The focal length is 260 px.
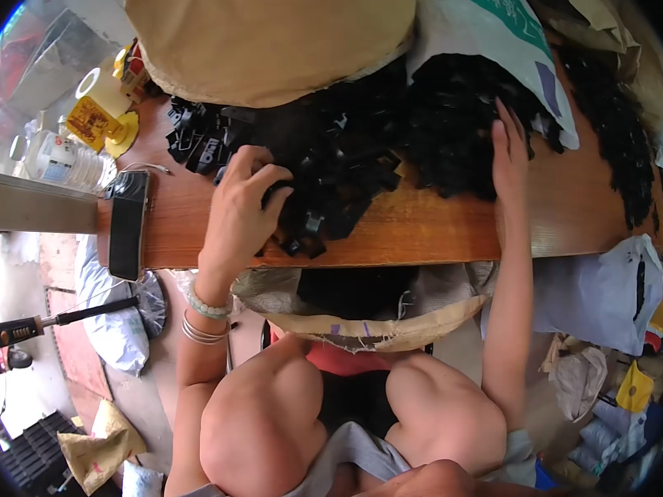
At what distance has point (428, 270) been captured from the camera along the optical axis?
422mm

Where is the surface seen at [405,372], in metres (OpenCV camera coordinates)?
(0.090, 0.152, 0.276)

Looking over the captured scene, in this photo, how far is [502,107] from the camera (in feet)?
0.765

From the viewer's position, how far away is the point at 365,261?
0.303 metres

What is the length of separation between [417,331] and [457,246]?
0.121 meters

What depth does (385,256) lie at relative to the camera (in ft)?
0.996

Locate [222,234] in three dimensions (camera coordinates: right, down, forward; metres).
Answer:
(-0.098, -0.012, 0.214)

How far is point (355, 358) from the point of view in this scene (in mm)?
500

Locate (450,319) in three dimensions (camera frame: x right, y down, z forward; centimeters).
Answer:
(15.7, 9.4, 30.3)

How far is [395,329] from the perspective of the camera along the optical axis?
0.310 meters

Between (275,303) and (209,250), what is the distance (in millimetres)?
144

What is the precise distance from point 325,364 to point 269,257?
0.300 meters

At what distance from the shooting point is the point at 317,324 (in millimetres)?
304

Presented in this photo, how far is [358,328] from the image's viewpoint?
315 millimetres

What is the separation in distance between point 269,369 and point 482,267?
351mm

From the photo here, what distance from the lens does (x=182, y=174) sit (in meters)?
0.305
